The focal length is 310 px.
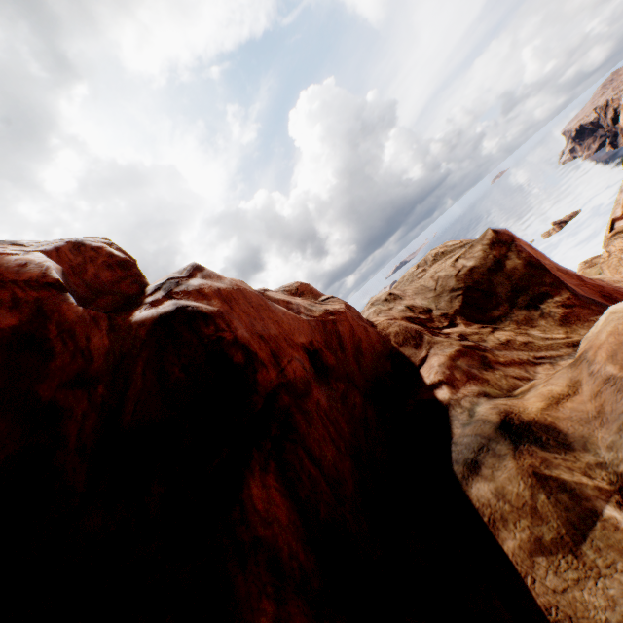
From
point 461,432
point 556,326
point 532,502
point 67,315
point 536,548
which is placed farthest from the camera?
point 556,326

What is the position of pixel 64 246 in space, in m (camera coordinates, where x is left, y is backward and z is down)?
(5.03, -6.35, -1.32)

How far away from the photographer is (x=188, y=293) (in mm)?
6172

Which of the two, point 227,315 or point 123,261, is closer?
point 227,315

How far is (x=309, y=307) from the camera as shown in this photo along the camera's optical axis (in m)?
10.1

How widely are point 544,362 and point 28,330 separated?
1035 centimetres

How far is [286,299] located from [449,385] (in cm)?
535

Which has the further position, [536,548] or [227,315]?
[227,315]

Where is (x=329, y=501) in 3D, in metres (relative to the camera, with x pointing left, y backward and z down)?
(-0.29, -4.96, 3.03)

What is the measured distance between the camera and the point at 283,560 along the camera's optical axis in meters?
3.77

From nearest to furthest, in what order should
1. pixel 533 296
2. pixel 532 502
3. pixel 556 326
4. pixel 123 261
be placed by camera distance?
1. pixel 532 502
2. pixel 123 261
3. pixel 556 326
4. pixel 533 296

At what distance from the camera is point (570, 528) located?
3.71 m

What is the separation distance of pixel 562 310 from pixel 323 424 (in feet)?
27.6

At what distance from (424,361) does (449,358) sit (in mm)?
648

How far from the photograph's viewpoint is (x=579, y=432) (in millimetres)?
4598

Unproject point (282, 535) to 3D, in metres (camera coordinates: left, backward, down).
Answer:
(0.36, -3.95, 2.85)

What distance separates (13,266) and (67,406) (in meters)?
2.34

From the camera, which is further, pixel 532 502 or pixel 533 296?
pixel 533 296

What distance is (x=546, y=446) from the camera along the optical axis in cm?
461

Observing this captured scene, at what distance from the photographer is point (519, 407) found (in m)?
5.60

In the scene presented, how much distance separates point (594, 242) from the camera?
65.8m

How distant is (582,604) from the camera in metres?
3.22

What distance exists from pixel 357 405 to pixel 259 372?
3.10 m
